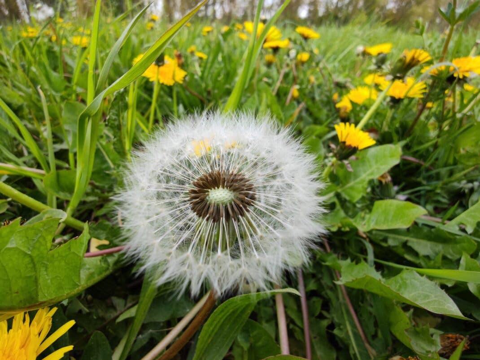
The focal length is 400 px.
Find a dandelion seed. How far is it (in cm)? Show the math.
Pixel: (221, 203)
Opposite edges: (120, 210), (317, 195)
Size in the image = √((317 − 120)² + (210 − 195)²) = 198 px
Real size ≈ 4.9 cm
Distance from the camera = focal length × real size / size in the image = 400 × 4.9 / 198 = 9.9 cm
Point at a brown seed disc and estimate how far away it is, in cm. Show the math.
Pixel: (224, 183)
Opposite edges: (189, 198), (254, 193)
Size in the image = √((254 − 189)² + (198 − 193)²) = 65 px
Real size ≈ 1.6 cm
Distance from the camera = focal length × real size / size in the image = 400 × 1.6 / 65 = 9.8 cm
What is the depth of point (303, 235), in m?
0.10
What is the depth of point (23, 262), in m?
0.07
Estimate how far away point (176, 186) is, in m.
0.10
